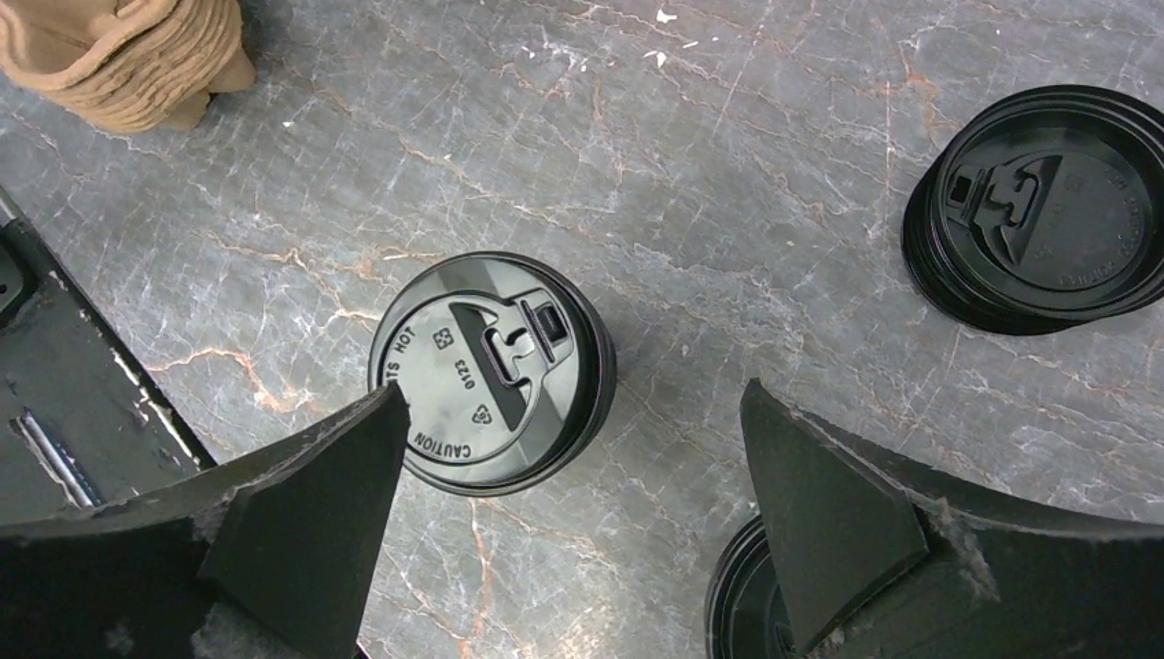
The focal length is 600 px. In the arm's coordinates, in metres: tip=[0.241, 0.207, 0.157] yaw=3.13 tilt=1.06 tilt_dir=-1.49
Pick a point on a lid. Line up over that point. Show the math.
Lid: pixel (490, 343)
Where the gripper would land: (597, 406)
Offset right in the picture ≈ -0.035 m
Offset up in the picture ≈ 0.021 m
Picture right, in the arm's axes = (cos(yaw), sin(yaw)) = (cos(3.13), sin(3.13)) = (-1.000, 0.012)
Picture up, in the arm's axes = (-sin(yaw), cos(yaw)) = (-0.012, -1.000)
Move = offset right × picture right + offset up × picture up = -0.035 × (-1.000, 0.012) + 0.021 × (-0.012, -1.000) = (0.035, -0.021) m
New position = tip + move = (0.241, 0.207) + (0.035, -0.021) = (0.276, 0.186) m
Distance to move = √(0.035² + (-0.021)²) = 0.041 m
Lined up already (within 0.02 m)? 0.041 ≥ 0.02, so no
